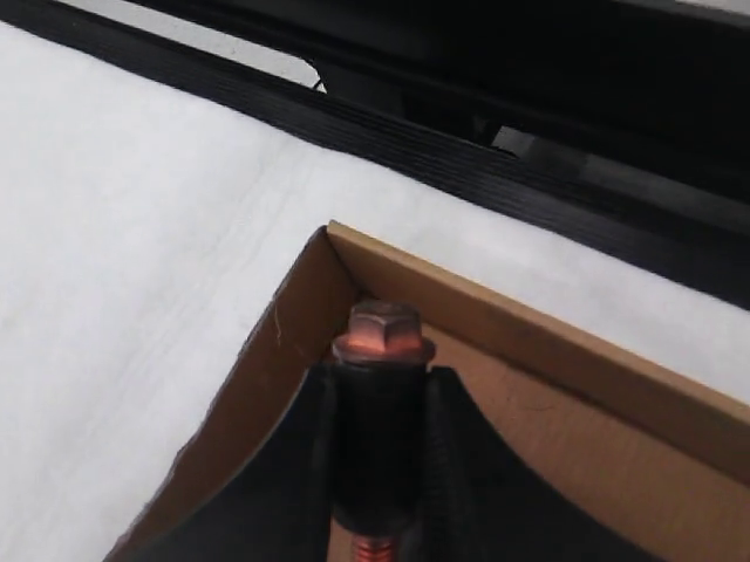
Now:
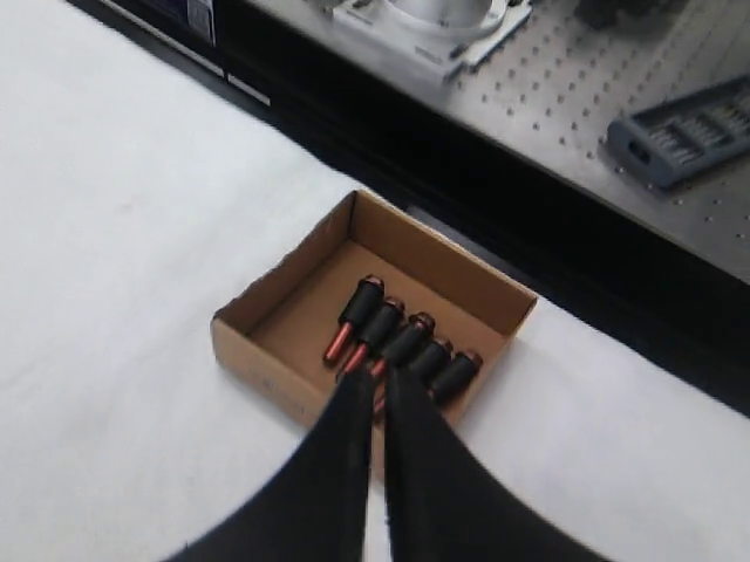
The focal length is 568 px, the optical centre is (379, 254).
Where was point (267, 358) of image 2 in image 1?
out of view
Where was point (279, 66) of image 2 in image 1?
out of view
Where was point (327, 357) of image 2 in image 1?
out of view
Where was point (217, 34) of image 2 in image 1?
out of view
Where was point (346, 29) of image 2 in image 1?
out of view
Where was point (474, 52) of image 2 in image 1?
out of view
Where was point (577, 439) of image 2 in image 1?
out of view
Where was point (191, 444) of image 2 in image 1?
out of view
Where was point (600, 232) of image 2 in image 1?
out of view
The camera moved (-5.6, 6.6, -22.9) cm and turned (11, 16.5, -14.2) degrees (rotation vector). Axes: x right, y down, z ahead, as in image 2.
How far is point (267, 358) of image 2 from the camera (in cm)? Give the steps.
Same point in image 1: out of view, so can't triangulate
Depth ≈ 32.1 cm
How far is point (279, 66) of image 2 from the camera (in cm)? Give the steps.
Same point in image 1: out of view, so can't triangulate
Depth ≈ 56.7 cm
